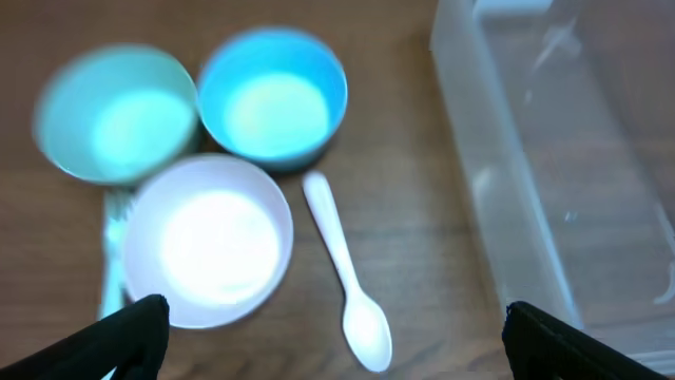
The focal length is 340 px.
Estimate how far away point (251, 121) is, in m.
0.316
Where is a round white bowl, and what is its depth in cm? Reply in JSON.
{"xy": [208, 242], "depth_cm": 27.3}
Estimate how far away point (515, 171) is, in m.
0.204
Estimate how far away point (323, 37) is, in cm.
35.1
